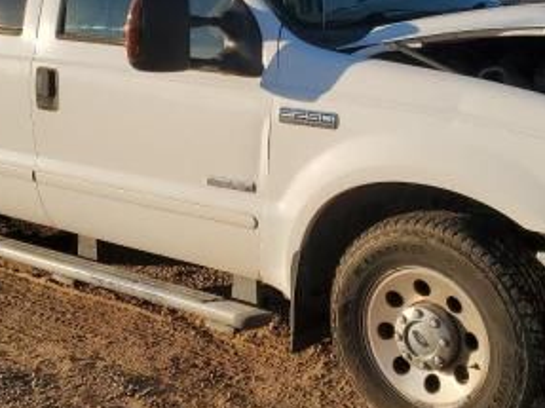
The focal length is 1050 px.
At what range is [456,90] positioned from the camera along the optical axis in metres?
3.59

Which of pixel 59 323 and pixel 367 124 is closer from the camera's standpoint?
pixel 367 124

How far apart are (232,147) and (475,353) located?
1.27 metres

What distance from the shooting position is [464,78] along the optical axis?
11.9 ft

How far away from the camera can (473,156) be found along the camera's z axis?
3500 millimetres

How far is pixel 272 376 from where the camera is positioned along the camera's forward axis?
4558mm

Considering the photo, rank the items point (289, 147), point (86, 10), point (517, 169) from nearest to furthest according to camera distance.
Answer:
point (517, 169) < point (289, 147) < point (86, 10)

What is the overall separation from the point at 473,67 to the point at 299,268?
1.03 metres

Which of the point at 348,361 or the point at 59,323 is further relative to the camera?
the point at 59,323

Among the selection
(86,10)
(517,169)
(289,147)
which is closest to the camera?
(517,169)

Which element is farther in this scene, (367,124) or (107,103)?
(107,103)

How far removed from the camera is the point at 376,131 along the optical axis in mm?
3745

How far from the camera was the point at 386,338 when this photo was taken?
12.8 feet

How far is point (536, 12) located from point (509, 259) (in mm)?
938

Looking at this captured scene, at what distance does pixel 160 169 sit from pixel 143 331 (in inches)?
39.4

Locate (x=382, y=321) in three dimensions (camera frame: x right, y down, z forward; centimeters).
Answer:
(41, 44, 389)

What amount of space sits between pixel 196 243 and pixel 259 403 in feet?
2.36

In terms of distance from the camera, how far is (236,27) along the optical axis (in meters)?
4.08

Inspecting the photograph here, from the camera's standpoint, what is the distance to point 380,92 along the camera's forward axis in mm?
3751

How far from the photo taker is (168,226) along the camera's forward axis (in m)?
4.54

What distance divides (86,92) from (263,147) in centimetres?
100

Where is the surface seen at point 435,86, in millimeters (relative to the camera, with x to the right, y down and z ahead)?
(565, -407, 3637)

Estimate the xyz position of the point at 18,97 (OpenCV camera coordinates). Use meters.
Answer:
(-1.20, -0.50, 4.98)
